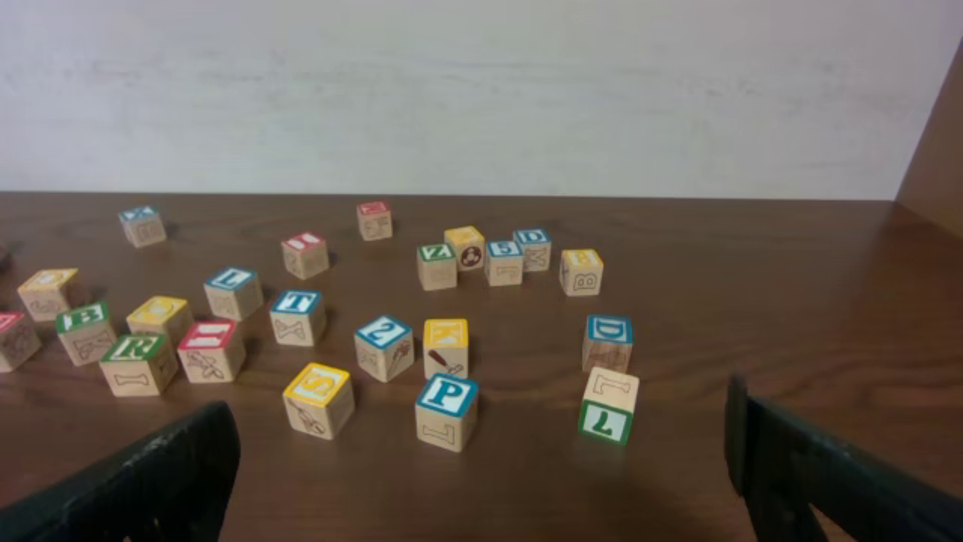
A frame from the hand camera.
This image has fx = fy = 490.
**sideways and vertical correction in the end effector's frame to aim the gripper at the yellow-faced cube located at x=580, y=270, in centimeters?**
Shift 8.7 centimeters to the right and 10.6 centimeters down.

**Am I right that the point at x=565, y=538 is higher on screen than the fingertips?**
No.

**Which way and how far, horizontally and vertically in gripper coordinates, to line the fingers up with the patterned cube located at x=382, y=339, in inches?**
The in-plane displacement from the gripper axis to the patterned cube located at x=382, y=339 amounts to 2.6 inches to the left and 4.4 inches down.

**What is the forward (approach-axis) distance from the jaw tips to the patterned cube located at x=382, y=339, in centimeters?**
Something like 21.0 centimeters.

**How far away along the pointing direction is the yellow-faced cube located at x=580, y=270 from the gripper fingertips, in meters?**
0.315 meters or so.

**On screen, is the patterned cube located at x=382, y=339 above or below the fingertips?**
In the picture, the patterned cube located at x=382, y=339 is above the fingertips.

